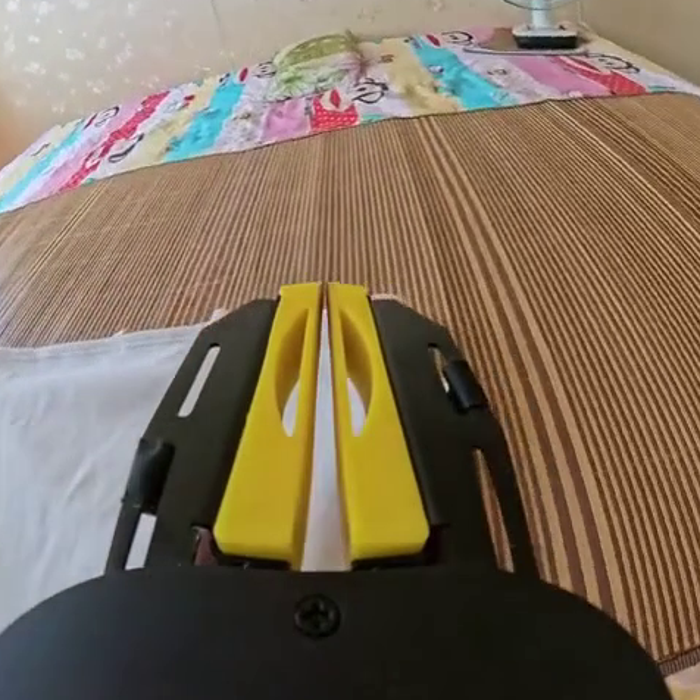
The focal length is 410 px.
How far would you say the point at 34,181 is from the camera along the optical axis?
3.700 feet

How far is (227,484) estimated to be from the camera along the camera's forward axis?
69 millimetres

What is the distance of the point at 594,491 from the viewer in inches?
12.10

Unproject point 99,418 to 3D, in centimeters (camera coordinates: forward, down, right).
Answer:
(41.8, 8.5, -28.5)

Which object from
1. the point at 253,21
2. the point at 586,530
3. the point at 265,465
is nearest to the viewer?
the point at 265,465

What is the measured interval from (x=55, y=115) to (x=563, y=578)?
259.1cm

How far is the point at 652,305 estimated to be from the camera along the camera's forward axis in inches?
16.02

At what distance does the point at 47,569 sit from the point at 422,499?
16.54 inches

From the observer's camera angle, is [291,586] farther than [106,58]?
No

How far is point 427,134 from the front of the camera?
775 mm

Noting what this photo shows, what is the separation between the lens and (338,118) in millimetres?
926

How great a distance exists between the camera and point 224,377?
0.09 meters

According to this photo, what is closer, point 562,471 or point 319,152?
point 562,471

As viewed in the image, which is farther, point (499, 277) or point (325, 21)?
point (325, 21)

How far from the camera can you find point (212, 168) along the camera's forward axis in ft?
2.78

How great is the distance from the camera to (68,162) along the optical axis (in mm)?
1153

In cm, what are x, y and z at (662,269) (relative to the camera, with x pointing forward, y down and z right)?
(43.5, -8.9, 39.9)

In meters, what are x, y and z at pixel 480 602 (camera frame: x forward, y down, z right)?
(0.051, 0.036, 0.019)

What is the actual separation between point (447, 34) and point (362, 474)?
1871 mm

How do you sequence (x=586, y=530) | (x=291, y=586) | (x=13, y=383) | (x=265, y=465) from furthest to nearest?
(x=13, y=383) → (x=586, y=530) → (x=265, y=465) → (x=291, y=586)

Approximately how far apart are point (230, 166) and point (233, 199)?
0.17 meters

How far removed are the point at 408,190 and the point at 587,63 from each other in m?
0.92

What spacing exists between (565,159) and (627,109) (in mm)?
340
